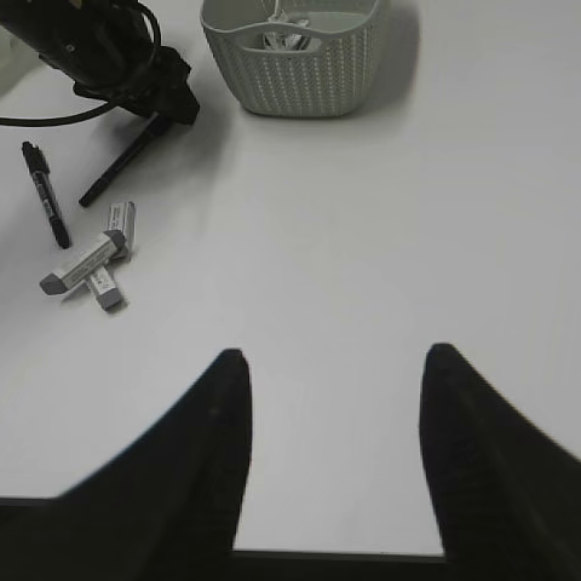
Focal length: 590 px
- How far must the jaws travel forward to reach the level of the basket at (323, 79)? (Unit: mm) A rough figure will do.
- 411 millimetres.
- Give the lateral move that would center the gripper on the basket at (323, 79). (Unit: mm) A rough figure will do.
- Left by 4 millimetres.
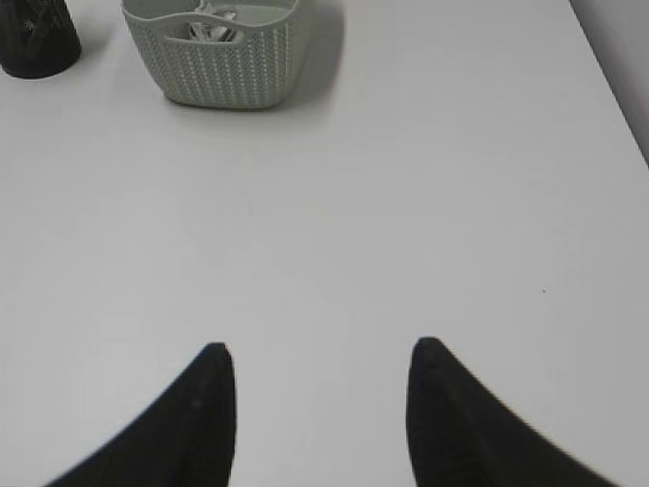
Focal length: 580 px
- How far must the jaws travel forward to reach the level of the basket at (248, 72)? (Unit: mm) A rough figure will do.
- 411 millimetres.
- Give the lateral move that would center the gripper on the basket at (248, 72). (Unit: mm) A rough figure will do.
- Left by 56 millimetres.
